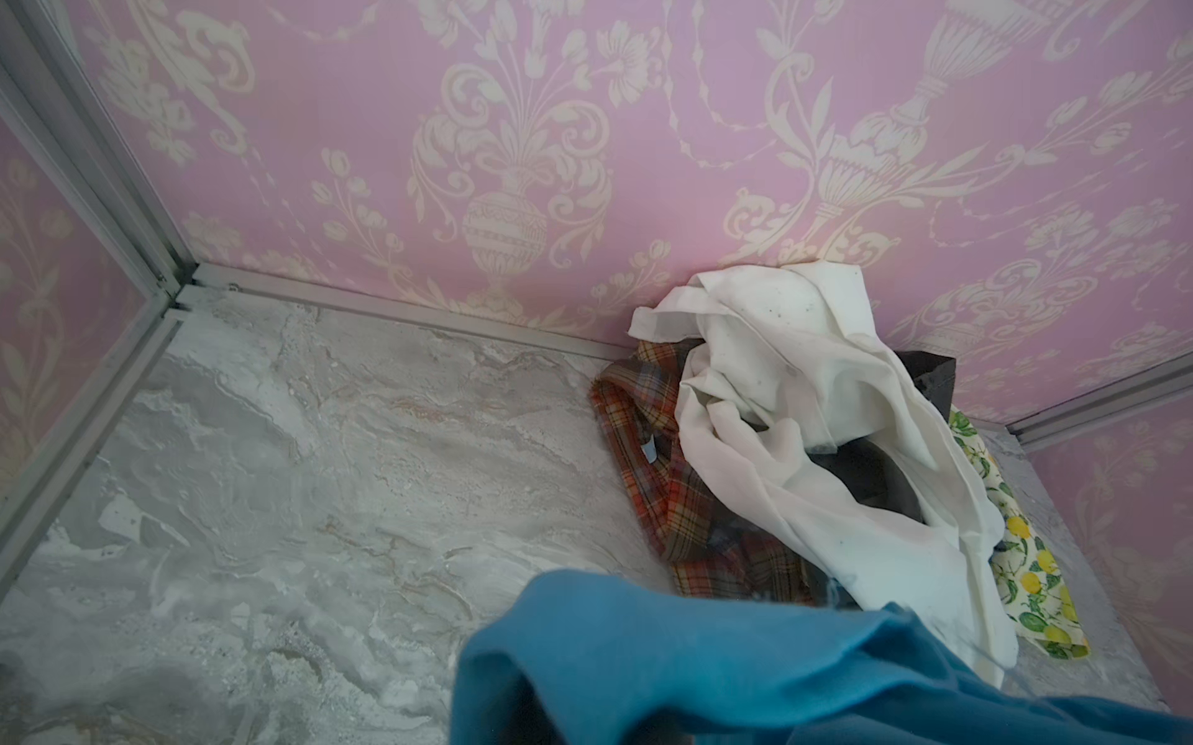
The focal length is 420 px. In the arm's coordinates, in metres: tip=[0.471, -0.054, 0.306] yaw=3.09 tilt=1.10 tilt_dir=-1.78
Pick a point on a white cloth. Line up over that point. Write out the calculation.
White cloth: at (793, 368)
Going straight down, the gripper lands at: (470, 659)
Error right in the image ≈ 0.242 m
Error up in the image ≈ 0.205 m
Image right, in the arm's axes = (cos(yaw), sin(yaw)) = (cos(3.09), sin(3.09)) = (-0.999, 0.052)
Image up, in the arm's axes = (-sin(yaw), cos(yaw)) = (-0.052, -0.999)
Move = error right · image right + error up · image up = 0.242 · (-0.999, 0.052) + 0.205 · (-0.052, -0.999) = (-0.252, -0.192) m
Goal = tip + move = (0.471, -0.054) + (-0.252, -0.192) = (0.219, -0.246) m
Length of the move = √((-0.252)² + (-0.192)²) = 0.317 m
Lined up already (within 0.02 m)? 0.317 ≥ 0.02, so no
